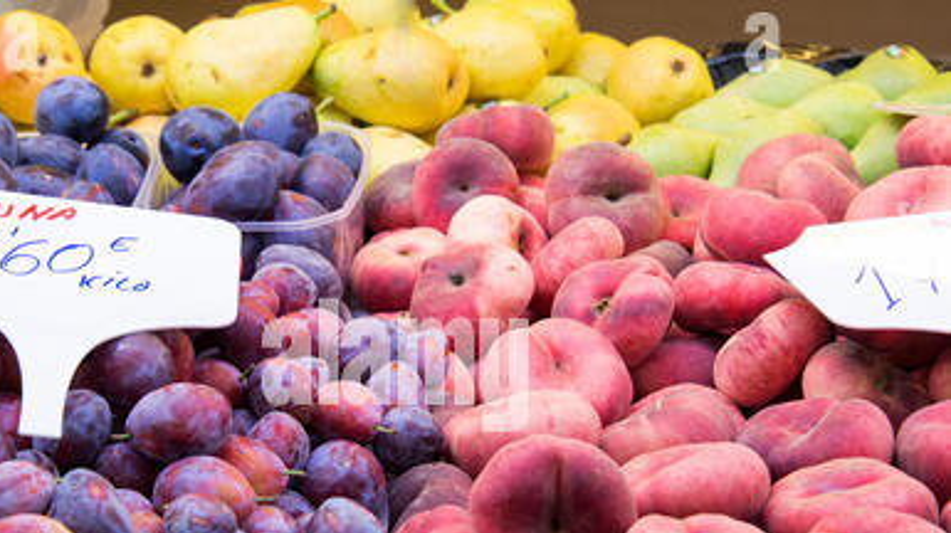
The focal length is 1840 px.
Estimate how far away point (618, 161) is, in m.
0.945
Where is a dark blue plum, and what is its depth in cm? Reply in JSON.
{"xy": [235, 188], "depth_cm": 85.5}
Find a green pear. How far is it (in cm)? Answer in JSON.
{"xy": [393, 77], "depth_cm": 109.9}
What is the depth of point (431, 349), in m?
0.819
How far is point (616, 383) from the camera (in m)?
0.811
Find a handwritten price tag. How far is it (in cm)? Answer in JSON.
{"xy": [58, 275], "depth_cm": 75.6}
